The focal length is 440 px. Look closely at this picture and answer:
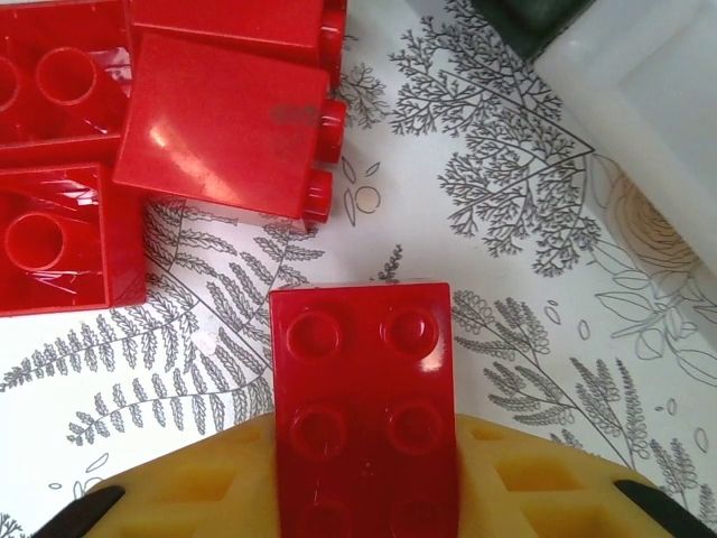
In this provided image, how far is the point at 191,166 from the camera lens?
0.285ft

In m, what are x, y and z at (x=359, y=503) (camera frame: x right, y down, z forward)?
(0.000, 0.040, 0.074)

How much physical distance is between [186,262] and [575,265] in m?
0.109

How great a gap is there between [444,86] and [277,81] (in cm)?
5.5

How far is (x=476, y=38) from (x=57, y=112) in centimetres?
11.0

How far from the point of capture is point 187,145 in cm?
8.7

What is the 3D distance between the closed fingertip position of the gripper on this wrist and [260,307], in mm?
45

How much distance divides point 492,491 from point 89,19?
0.122m

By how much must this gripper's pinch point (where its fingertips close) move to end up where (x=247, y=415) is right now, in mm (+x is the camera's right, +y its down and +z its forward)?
(-32, 4, 23)

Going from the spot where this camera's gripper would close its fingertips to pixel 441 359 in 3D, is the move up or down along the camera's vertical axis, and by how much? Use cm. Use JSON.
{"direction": "up", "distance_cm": 2.0}

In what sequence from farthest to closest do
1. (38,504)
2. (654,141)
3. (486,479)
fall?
(38,504), (654,141), (486,479)

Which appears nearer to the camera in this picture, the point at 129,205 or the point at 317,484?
the point at 317,484

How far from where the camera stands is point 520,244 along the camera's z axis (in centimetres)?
12.4

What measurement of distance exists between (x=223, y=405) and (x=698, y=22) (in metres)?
0.134

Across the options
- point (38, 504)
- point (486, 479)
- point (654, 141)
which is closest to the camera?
point (486, 479)

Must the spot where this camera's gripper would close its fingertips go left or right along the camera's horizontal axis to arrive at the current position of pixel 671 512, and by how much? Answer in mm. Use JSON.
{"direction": "right", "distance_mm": 39}

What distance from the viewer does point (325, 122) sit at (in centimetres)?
9.2

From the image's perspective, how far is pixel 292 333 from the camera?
0.074 m

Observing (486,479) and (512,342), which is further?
(512,342)

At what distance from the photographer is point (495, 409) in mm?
122

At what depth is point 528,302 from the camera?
0.405 ft

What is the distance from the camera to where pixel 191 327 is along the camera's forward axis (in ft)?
0.381

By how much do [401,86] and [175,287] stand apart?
0.083 metres

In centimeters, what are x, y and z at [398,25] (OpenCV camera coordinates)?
(1.0, -6.9, 12.3)

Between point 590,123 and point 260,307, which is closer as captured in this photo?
point 590,123

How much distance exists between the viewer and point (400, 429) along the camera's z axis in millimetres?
75

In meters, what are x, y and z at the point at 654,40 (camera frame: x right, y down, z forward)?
(0.057, -0.044, 0.083)
